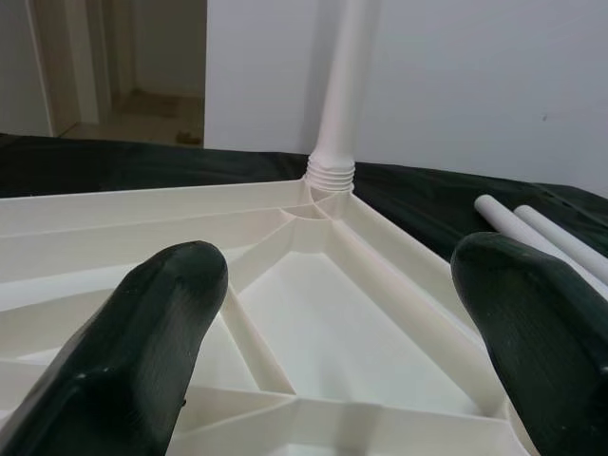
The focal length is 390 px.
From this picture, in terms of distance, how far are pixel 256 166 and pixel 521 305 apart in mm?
439

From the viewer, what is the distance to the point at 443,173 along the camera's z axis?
57.5 centimetres

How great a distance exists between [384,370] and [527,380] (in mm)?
176

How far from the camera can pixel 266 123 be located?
506mm

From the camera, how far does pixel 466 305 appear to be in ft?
0.313

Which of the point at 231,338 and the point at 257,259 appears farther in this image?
the point at 257,259

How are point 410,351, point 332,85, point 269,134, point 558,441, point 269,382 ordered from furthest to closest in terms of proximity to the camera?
1. point 269,134
2. point 332,85
3. point 410,351
4. point 269,382
5. point 558,441

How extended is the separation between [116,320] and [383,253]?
0.296 meters

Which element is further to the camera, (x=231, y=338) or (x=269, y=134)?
(x=269, y=134)

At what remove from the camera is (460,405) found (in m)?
0.222

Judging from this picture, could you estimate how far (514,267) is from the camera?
0.249 feet

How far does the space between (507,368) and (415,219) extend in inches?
14.59

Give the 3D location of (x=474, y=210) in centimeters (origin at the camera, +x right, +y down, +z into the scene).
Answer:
(22.3, -1.8, 50.0)

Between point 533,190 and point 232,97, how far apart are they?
0.473 metres

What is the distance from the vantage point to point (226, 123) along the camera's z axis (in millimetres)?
501

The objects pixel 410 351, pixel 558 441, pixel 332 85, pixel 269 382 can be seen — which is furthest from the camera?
pixel 332 85

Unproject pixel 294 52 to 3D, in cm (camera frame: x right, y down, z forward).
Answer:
(-1.2, -20.9, 46.9)

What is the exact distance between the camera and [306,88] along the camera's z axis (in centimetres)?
49.0

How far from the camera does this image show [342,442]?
18.0 cm

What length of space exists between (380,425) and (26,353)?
0.597ft

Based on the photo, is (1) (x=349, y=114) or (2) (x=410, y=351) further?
(1) (x=349, y=114)

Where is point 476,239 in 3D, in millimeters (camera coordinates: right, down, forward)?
(41, 4, 91)

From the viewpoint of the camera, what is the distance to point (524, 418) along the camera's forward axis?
0.074 meters
